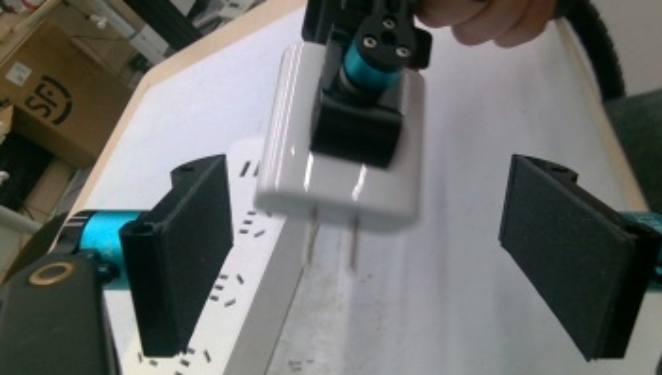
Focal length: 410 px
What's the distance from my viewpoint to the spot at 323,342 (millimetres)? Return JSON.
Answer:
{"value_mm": 216}
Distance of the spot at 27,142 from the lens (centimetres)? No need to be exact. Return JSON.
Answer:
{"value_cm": 234}
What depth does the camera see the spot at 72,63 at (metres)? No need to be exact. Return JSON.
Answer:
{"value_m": 2.37}
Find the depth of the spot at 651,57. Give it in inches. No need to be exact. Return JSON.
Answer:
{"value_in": 38}
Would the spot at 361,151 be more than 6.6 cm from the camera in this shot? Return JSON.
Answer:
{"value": true}
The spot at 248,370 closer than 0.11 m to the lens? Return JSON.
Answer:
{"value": false}
